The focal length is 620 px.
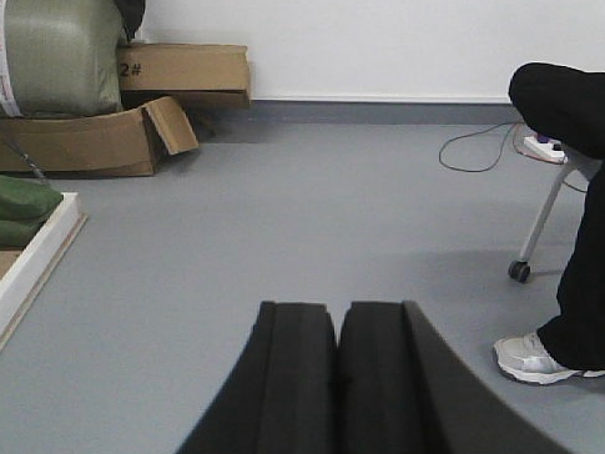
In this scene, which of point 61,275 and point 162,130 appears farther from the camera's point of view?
point 162,130

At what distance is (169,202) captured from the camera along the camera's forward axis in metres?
2.079

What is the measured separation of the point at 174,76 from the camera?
7.604ft

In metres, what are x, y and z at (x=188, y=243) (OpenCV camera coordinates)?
(-0.334, 0.049, 1.857)

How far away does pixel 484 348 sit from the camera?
4.781 feet

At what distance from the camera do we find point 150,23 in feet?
8.253

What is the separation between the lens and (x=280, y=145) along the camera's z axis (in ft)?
8.211

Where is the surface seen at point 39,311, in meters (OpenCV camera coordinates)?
(-0.647, 0.205, 1.597)

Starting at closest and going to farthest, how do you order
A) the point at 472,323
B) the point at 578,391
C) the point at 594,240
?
1. the point at 594,240
2. the point at 578,391
3. the point at 472,323

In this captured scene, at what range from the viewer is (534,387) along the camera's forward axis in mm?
1351

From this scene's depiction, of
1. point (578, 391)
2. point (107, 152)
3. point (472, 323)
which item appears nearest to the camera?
point (578, 391)

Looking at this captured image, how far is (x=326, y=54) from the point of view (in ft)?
8.385

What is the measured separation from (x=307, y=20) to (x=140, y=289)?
1366 millimetres

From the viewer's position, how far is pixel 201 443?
0.086 metres

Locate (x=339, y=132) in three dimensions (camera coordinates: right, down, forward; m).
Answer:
(0.159, -0.403, 2.622)

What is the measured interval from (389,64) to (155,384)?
67.57 inches

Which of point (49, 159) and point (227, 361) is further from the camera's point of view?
point (49, 159)

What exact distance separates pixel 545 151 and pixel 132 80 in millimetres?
1620

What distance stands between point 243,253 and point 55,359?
22.39 inches

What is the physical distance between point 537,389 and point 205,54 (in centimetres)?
166.1

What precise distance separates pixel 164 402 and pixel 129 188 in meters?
1.024

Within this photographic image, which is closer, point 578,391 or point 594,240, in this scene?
point 594,240

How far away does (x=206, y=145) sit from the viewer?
2504 millimetres
